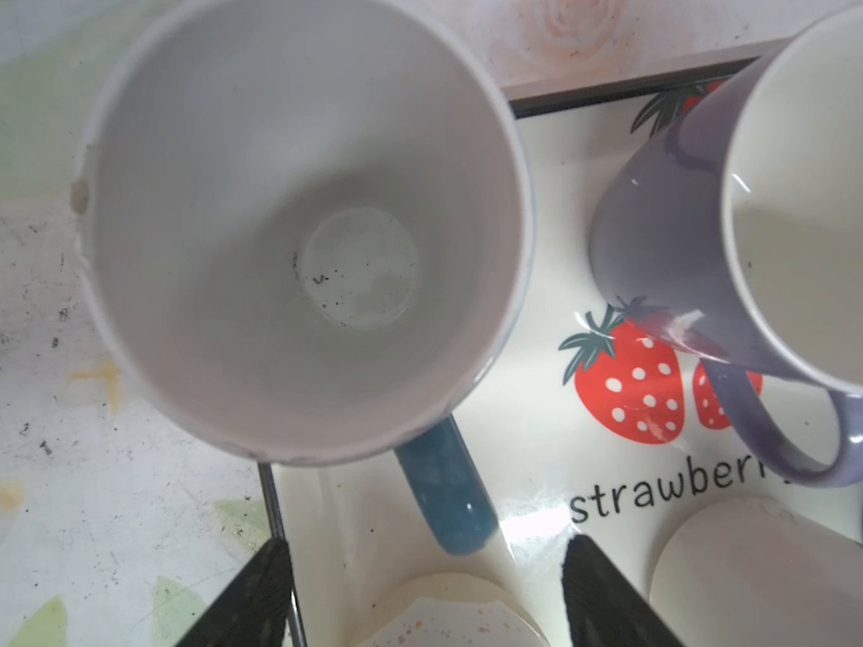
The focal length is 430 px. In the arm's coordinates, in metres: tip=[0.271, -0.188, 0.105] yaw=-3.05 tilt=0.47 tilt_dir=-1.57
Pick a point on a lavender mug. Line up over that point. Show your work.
Lavender mug: at (824, 232)
Going straight down, the gripper lands at: (426, 559)
Gap right in the picture ≈ 0.151 m
Gap up in the picture ≈ 0.082 m
Picture right, in the arm's axes = (cos(yaw), sin(yaw)) = (cos(-3.05), sin(-3.05)) = (-0.996, -0.091)
Picture up, in the arm's axes = (-sin(yaw), cos(yaw)) = (0.091, -0.996)
Move = gap right × picture right + gap up × picture up = 0.151 × (-0.996, -0.091) + 0.082 × (0.091, -0.996) = (-0.143, -0.095) m
Goal = tip + move = (0.271, -0.188) + (-0.143, -0.095) = (0.128, -0.283) m
Distance to move = √((-0.143)² + (-0.095)²) = 0.172 m
Lined up before the move (within 0.02 m)? 0.172 ≥ 0.02, so no
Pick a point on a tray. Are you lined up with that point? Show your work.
Tray: at (570, 479)
Going straight down, the gripper lands at: (426, 559)
Gap right in the picture ≈ 0.069 m
Gap up in the picture ≈ -0.014 m (as if seen from straight overhead; perspective puts the point's pixel above the landing spot)
Picture right, in the arm's axes = (cos(yaw), sin(yaw)) = (cos(-3.05), sin(-3.05)) = (-0.996, -0.091)
Picture up, in the arm's axes = (-sin(yaw), cos(yaw)) = (0.091, -0.996)
Move = gap right × picture right + gap up × picture up = 0.069 × (-0.996, -0.091) + (-0.014) × (0.091, -0.996) = (-0.070, 0.008) m
Goal = tip + move = (0.271, -0.188) + (-0.070, 0.008) = (0.201, -0.180) m
Distance to move = √((-0.070)² + 0.008²) = 0.070 m
Lined up (within 0.02 m)? 0.070 ≥ 0.02, so no
